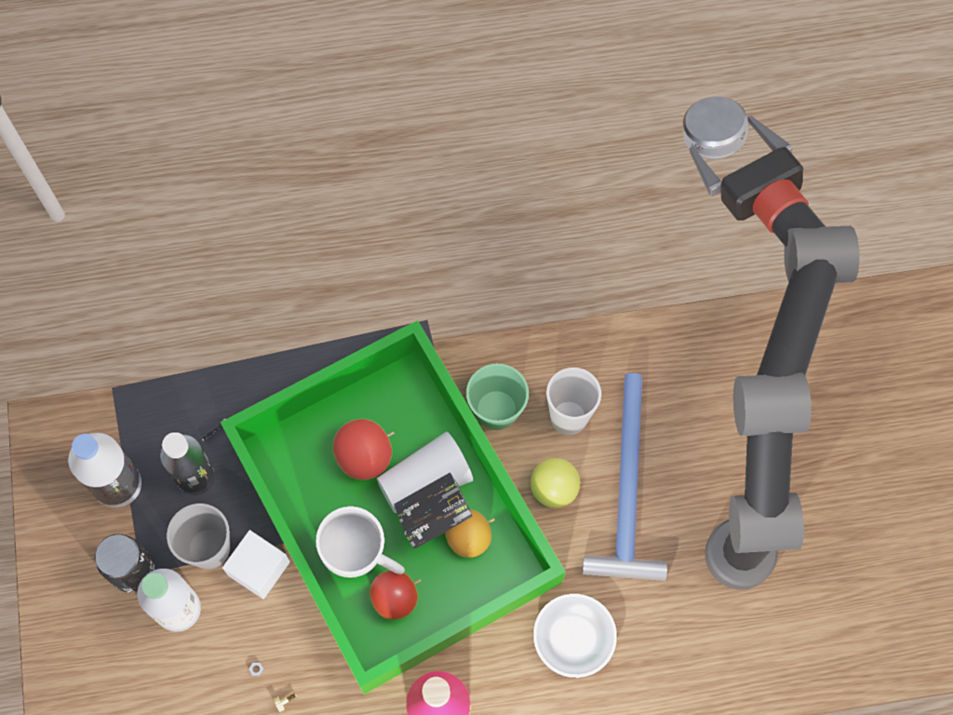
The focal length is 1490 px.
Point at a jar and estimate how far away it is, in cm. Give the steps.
Location: (123, 561)
Edges: (102, 540), (141, 579)
Apparent size = √((141 - 102)² + (579 - 540)²) = 55 px
True size ≈ 7.1 cm
Distance from the camera = focal length · true size / apparent size = 1490 · 7.1 / 55 = 192.3 cm
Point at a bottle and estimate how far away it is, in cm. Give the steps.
Location: (187, 464)
Edges: (169, 474), (203, 452)
Apparent size = √((203 - 169)² + (474 - 452)²) = 40 px
True size ≈ 5.1 cm
Distance from the camera = focal length · true size / apparent size = 1490 · 5.1 / 40 = 190.0 cm
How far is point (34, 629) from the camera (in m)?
1.968
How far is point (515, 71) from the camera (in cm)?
306.2
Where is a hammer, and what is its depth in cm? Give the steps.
Location: (627, 500)
Edges: (624, 576), (640, 374)
Apparent size = √((640 - 624)² + (576 - 374)²) = 203 px
True size ≈ 28.5 cm
Distance from the camera = focal length · true size / apparent size = 1490 · 28.5 / 203 = 209.2 cm
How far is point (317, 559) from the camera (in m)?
1.999
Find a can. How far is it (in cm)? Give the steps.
Location: (715, 127)
Edges: (683, 127), (746, 127)
Apparent size = 746 - 683 = 63 px
True size ≈ 8.3 cm
Distance from the camera = focal length · true size / apparent size = 1490 · 8.3 / 63 = 196.3 cm
